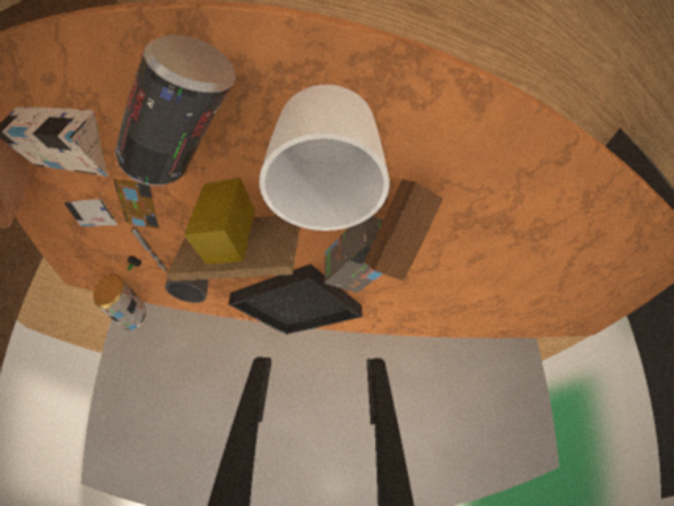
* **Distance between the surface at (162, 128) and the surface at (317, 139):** 6 inches
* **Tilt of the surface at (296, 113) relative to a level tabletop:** 88 degrees
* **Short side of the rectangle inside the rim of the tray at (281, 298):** 6 inches
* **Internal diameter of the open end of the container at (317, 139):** 3 inches
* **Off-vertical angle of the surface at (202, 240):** 89 degrees
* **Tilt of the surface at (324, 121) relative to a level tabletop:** 89 degrees
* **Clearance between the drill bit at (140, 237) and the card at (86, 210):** 1 inch
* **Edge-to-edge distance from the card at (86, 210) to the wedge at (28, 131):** 2 inches
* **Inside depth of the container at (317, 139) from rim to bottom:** 3 inches
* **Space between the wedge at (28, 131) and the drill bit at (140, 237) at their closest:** 4 inches
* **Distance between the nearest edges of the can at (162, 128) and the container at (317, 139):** 2 inches
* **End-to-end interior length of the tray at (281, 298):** 6 inches
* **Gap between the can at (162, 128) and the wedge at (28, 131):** 2 inches
